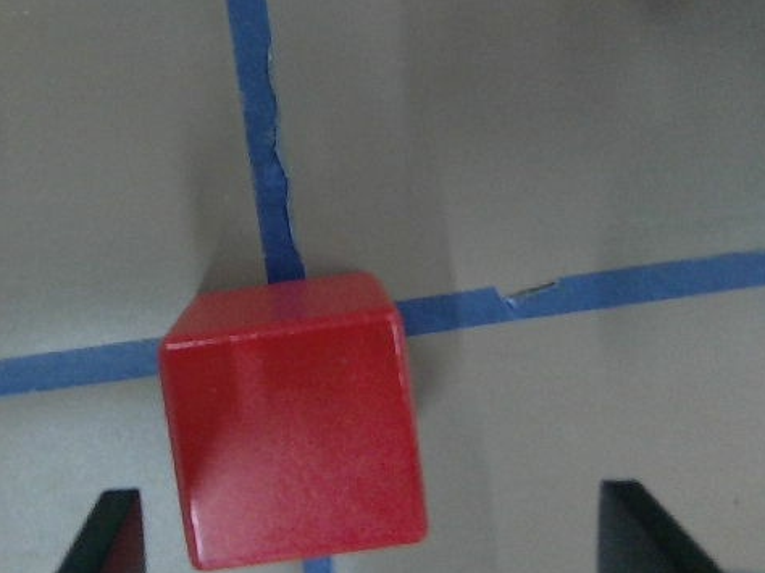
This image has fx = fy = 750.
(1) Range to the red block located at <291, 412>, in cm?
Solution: 15.1
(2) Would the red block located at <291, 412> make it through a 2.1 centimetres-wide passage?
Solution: nope
